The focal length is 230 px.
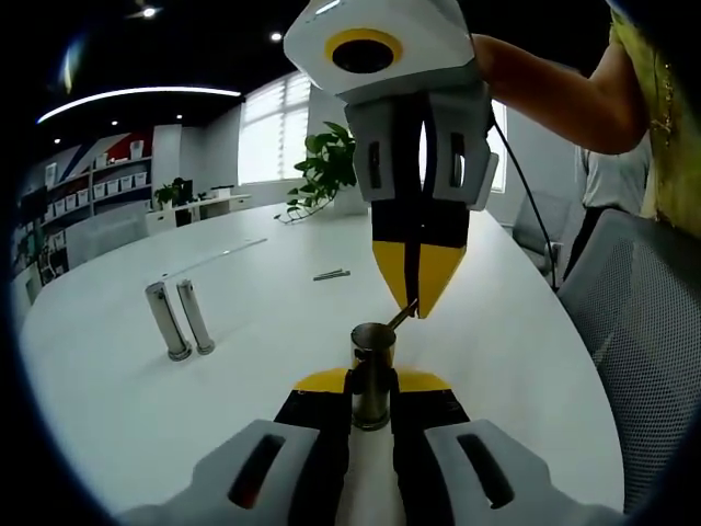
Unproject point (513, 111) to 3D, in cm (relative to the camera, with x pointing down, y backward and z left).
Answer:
(-155.9, -157.0, -145.7)

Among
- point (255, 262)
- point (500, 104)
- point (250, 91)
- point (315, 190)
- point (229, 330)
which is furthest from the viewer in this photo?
point (250, 91)

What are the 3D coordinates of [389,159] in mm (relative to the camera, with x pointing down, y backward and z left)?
(-57, -113, -12)

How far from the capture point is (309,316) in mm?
220

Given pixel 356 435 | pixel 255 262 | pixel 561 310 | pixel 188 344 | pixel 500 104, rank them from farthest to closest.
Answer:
pixel 500 104
pixel 255 262
pixel 561 310
pixel 188 344
pixel 356 435

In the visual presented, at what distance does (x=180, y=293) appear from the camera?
0.435ft

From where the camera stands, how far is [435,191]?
4.06 inches

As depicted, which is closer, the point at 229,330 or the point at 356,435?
the point at 356,435

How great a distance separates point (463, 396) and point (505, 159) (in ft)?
7.89

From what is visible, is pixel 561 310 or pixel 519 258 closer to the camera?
pixel 561 310

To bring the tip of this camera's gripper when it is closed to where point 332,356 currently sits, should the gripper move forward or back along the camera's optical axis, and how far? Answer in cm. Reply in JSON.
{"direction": "forward", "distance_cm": 5.3}

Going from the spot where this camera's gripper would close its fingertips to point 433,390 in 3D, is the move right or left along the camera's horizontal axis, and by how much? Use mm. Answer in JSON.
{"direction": "right", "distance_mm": 23}

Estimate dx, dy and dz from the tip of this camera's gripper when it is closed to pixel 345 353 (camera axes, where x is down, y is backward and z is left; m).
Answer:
(0.009, -0.058, 0.020)

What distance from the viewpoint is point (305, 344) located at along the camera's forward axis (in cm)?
18.0

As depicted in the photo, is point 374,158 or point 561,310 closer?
point 374,158

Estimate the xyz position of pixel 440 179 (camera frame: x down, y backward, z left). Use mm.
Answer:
(-42, -101, -35)

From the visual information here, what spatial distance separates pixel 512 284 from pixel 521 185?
2.16m

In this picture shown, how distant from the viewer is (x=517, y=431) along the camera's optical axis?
0.306 feet

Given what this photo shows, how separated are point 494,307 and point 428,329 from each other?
0.320ft

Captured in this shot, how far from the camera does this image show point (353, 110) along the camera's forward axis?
0.372ft

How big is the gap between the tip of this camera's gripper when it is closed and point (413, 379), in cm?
3.4

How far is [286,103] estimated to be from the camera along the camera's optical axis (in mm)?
2751

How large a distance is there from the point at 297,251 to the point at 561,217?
1831mm

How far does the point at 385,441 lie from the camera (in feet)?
0.33

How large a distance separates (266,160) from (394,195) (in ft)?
12.79

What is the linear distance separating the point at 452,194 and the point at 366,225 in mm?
572

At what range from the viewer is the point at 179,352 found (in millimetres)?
140
